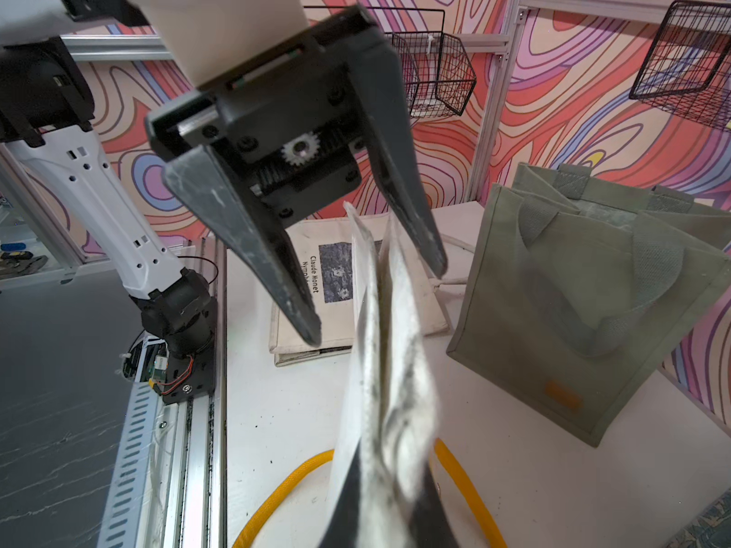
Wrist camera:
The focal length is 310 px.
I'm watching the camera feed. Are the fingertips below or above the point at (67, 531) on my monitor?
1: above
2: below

1

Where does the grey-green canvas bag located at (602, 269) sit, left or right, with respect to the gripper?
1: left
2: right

2

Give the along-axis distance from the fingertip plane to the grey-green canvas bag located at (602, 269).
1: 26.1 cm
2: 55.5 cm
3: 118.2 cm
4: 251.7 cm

1

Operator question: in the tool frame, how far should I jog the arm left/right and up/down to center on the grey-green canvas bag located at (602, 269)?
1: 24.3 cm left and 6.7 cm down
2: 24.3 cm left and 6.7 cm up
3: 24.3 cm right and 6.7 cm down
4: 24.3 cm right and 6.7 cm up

3

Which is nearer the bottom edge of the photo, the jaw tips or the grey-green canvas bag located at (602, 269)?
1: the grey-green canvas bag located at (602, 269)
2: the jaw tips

2

